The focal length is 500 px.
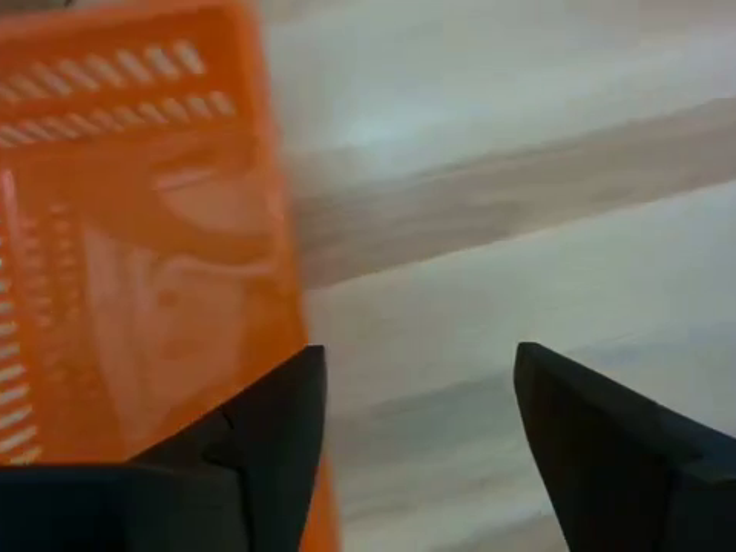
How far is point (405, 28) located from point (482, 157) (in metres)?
0.050

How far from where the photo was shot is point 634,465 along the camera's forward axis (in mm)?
65

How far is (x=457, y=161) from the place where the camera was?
0.559 feet

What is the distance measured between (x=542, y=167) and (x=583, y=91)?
29 millimetres

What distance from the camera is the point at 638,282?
0.173 meters

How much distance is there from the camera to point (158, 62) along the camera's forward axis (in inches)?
5.16

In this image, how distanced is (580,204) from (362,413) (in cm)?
10.5

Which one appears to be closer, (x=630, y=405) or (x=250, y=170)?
(x=630, y=405)

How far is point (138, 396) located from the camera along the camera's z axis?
0.175 meters

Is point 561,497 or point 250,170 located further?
point 250,170

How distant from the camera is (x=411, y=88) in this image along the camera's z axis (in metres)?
0.169

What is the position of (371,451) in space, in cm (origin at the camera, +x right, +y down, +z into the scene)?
(0.1, 6.3, 17.7)

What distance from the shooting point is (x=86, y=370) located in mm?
174

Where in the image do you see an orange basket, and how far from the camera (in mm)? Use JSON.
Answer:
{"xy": [78, 244], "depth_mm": 172}

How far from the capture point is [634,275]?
6.79 inches

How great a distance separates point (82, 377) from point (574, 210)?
0.182 meters

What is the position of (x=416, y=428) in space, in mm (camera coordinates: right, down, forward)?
(17, 54, 176)

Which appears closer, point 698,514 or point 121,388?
point 698,514
